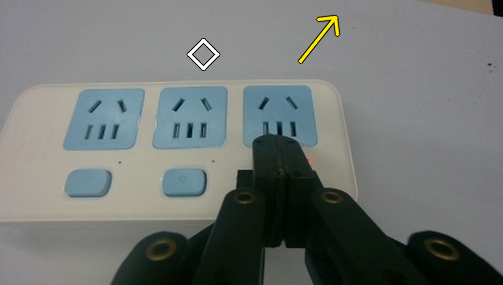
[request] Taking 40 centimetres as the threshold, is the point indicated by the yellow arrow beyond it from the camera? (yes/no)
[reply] no
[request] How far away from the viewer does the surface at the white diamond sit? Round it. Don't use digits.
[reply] eighteen centimetres
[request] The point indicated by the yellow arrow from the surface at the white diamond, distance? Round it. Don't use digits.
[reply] ten centimetres
